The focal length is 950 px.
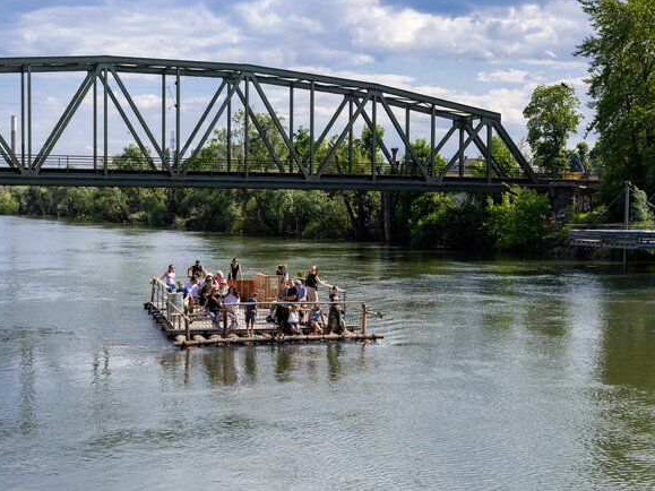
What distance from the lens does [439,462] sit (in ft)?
51.6

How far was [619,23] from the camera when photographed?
64.1 meters

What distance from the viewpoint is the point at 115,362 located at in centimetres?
2440

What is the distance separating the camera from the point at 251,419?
60.5 ft

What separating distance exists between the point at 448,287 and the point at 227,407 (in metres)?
27.2

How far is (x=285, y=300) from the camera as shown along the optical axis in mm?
27652

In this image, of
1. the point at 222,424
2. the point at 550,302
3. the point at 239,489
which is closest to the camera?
the point at 239,489

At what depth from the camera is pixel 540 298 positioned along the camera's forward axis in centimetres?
4072

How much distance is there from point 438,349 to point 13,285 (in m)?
25.6

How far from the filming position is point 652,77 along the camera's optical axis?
64.1 metres

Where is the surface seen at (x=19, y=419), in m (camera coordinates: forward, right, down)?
(18.56, -5.92, 3.34)

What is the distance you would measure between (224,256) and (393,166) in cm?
1375

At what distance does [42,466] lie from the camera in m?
15.5

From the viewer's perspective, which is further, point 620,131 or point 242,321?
point 620,131

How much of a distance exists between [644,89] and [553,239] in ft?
43.5

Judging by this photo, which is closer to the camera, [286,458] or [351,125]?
[286,458]

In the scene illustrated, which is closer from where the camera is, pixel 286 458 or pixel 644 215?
pixel 286 458

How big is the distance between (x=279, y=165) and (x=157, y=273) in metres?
12.0

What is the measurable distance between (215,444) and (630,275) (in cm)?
4039

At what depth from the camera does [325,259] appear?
218 feet

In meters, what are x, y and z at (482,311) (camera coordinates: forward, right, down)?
(35.67, 5.81, 2.48)

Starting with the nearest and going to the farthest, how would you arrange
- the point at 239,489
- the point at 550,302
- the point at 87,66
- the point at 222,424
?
the point at 239,489 → the point at 222,424 → the point at 550,302 → the point at 87,66

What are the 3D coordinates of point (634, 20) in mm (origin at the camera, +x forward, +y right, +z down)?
(63416, 20578, -15072)
